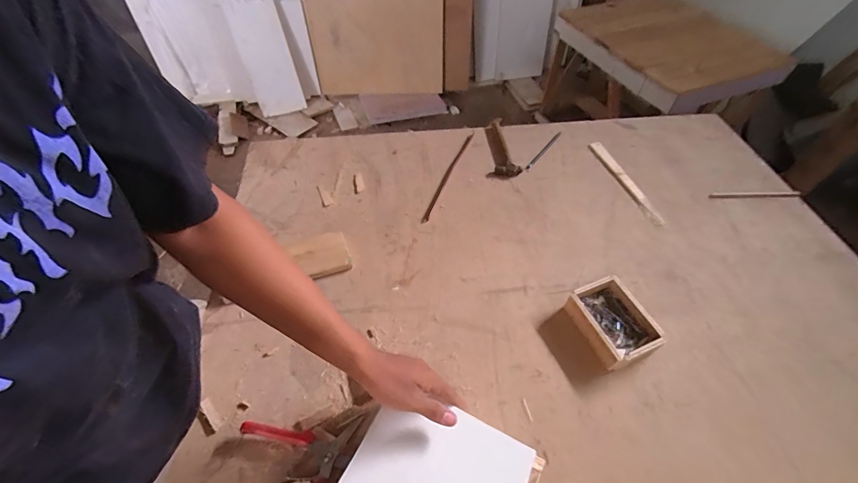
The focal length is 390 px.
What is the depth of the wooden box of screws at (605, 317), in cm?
63.7
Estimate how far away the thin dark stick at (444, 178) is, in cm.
88.7
